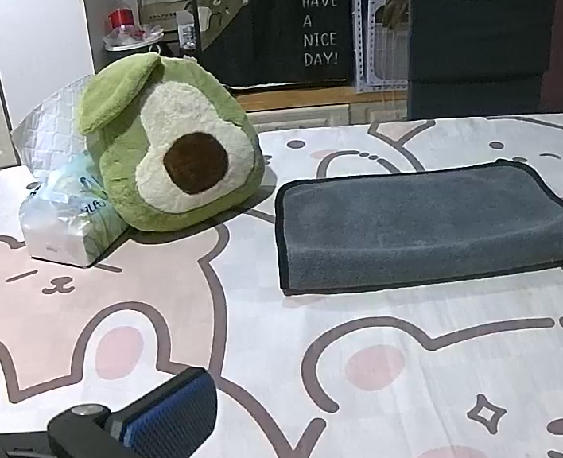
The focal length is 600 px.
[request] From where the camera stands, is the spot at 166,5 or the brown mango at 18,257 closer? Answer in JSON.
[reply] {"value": null}
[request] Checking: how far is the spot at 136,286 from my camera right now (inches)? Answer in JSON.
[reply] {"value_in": 21.9}
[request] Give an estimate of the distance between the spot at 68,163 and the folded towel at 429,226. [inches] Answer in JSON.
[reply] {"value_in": 14.7}
